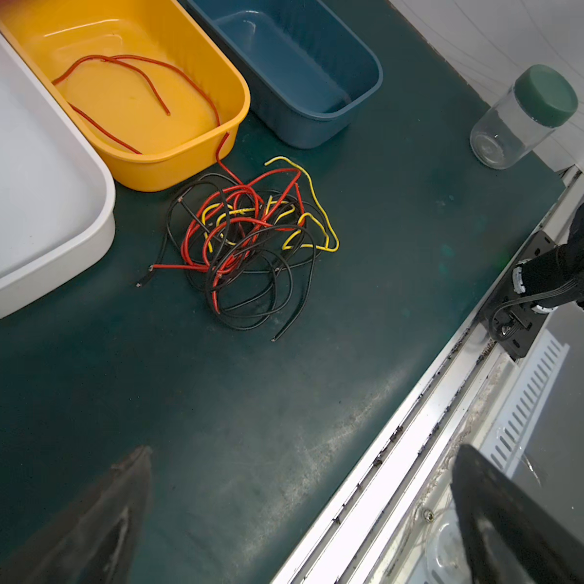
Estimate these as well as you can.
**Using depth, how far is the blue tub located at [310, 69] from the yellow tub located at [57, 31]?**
The blue tub located at [310, 69] and the yellow tub located at [57, 31] sit about 30.4cm from each other.

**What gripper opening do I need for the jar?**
From the image, the width of the jar is estimated at 7.8cm.

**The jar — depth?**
In this image, the depth of the jar is roughly 41.7cm.

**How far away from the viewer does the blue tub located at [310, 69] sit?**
From where the picture was taken, the blue tub located at [310, 69] is about 46.6cm away.

